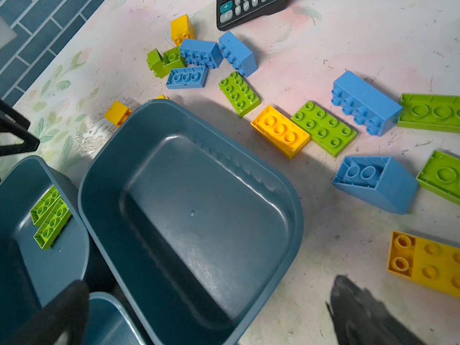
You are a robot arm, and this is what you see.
If the light blue lego @ (375, 111) and the yellow brick @ (273, 125) swapped places, on which side of the yellow brick @ (273, 125) would the light blue lego @ (375, 111) then be in the image, right or left? -> Left.
Turned a quarter turn clockwise, would the yellow brick @ (273, 125) sit above the light blue lego @ (375, 111) in the picture? -> Yes.
